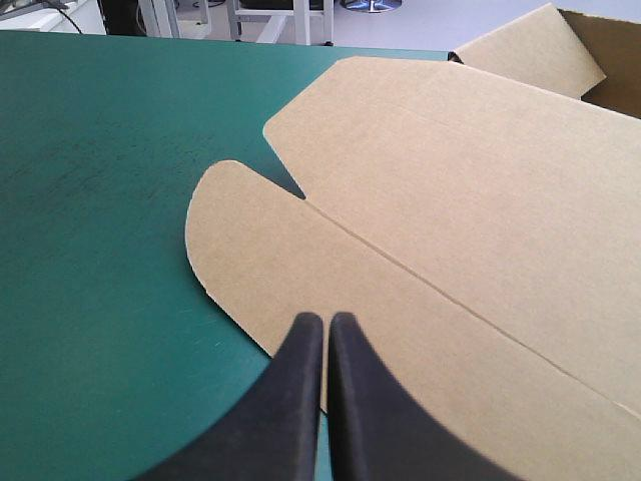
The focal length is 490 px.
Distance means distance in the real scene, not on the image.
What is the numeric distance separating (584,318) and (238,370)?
0.204 metres

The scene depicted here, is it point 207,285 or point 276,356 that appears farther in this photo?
point 207,285

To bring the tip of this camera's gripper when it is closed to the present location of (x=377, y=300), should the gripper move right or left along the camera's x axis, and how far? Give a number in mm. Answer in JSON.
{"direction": "right", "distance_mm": 36}

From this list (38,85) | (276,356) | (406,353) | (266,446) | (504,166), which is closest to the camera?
(266,446)

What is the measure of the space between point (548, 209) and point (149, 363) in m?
0.273

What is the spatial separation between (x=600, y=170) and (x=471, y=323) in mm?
138

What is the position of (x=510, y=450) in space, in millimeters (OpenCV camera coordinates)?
(97, 118, 253)

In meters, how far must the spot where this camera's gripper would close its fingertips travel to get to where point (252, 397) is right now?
0.043

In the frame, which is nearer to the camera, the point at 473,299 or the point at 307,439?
the point at 307,439

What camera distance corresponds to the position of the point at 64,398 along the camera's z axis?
0.292 meters

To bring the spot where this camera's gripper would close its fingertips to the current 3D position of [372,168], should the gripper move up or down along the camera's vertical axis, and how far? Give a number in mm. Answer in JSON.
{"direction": "up", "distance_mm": 70}

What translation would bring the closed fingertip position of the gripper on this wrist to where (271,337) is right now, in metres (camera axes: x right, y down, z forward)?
(-0.032, 0.046, 0.200)

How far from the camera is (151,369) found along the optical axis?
0.306 m

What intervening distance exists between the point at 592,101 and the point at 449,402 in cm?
43.1

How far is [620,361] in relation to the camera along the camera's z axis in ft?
0.870

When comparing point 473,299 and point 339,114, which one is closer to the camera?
point 473,299

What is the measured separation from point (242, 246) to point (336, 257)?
0.075 m

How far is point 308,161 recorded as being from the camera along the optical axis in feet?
1.330

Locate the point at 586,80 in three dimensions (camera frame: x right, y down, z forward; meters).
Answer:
(0.275, -0.141, 0.514)

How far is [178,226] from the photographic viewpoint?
41.4cm

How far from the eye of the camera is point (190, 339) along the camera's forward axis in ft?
1.061

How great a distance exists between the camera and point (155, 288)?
35.9 cm

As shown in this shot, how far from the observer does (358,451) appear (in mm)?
66

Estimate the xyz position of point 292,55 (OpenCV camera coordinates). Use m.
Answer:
(-0.037, -0.229, 0.704)

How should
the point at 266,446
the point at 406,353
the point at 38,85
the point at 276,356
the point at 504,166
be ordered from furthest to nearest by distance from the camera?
the point at 38,85, the point at 504,166, the point at 406,353, the point at 276,356, the point at 266,446

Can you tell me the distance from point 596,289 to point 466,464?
0.267 metres

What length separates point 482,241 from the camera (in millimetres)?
324
